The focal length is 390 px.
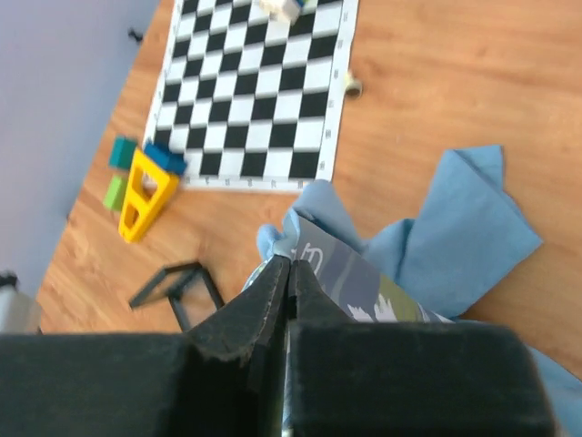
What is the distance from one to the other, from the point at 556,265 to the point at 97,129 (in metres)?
0.739

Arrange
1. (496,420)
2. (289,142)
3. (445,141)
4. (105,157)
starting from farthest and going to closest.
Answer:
(105,157) > (289,142) > (445,141) > (496,420)

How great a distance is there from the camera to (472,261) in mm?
327

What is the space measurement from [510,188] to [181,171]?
0.410 metres

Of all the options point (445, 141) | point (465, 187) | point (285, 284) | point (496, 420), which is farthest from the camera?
point (445, 141)

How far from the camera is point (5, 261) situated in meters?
0.699

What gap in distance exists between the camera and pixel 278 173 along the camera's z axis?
1.544 feet

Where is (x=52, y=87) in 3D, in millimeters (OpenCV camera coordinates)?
(-392, -215, 651)

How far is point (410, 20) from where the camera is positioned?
0.417 metres

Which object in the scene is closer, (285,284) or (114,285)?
(285,284)

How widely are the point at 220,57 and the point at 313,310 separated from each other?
0.546m

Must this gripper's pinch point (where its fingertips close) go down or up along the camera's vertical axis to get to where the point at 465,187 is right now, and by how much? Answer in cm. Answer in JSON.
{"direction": "up", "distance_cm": 4.5}

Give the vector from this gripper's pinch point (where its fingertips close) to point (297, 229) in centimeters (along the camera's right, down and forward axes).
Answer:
(0.3, -1.2, 2.1)

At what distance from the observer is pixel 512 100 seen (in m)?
0.347

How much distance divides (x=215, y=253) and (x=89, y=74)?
0.430m

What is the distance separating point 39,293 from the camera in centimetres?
69.9

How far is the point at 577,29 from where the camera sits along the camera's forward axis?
0.329m

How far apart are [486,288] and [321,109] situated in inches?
10.37

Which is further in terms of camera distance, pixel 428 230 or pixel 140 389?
pixel 428 230

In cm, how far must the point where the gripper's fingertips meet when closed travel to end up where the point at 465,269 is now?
23.4

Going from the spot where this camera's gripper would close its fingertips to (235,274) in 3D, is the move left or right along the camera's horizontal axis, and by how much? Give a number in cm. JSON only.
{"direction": "left", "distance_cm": 6.6}

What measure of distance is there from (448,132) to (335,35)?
0.626 ft

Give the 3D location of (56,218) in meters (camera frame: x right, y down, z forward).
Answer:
(-0.433, 0.001, 0.736)

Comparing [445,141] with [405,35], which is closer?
[445,141]

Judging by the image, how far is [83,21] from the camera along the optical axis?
64.7cm

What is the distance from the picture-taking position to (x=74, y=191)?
742mm

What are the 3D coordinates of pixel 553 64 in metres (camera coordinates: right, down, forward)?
(0.234, -0.137, 0.335)
